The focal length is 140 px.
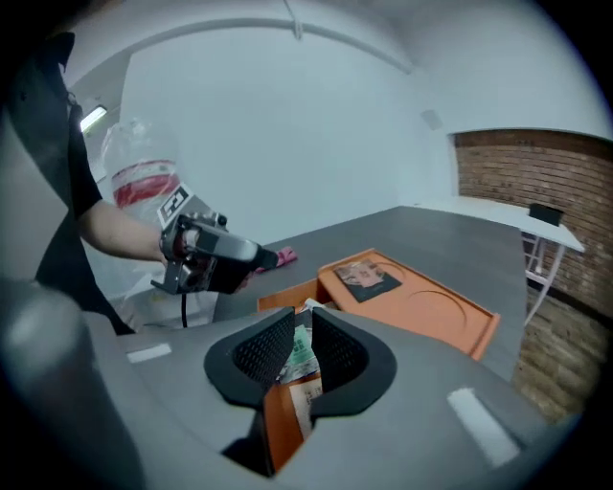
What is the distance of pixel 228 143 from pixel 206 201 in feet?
0.882

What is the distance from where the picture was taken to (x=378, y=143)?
0.771 metres

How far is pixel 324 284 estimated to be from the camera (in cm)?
23.3

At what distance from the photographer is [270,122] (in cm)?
54.6

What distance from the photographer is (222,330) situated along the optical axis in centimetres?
6.7

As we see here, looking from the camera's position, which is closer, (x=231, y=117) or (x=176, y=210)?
(x=176, y=210)

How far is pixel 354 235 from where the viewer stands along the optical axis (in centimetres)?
58.0

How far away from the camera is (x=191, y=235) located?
0.146 metres

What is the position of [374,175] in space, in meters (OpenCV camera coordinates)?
(0.422, -0.389, 0.812)

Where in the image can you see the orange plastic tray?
(436, 311)

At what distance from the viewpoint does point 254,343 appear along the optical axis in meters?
0.067

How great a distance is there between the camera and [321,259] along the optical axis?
1.483 feet

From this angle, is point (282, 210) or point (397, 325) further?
point (282, 210)

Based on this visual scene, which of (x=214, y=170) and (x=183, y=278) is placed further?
(x=214, y=170)

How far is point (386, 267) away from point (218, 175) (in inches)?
26.61

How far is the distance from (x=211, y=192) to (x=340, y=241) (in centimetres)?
58.0

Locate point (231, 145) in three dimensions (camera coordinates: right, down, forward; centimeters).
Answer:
(-32.3, -39.5, 51.8)

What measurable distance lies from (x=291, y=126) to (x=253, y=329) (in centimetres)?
77.2
